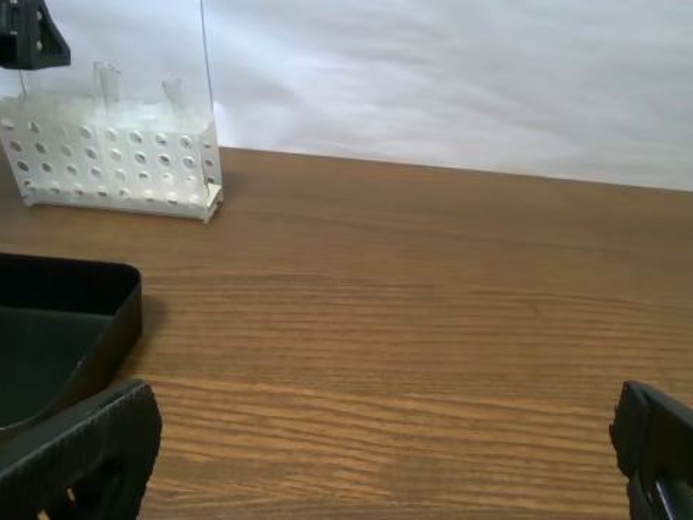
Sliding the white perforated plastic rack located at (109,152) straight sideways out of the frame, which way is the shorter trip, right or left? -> left
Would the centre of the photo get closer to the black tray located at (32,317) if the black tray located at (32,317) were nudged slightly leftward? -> no
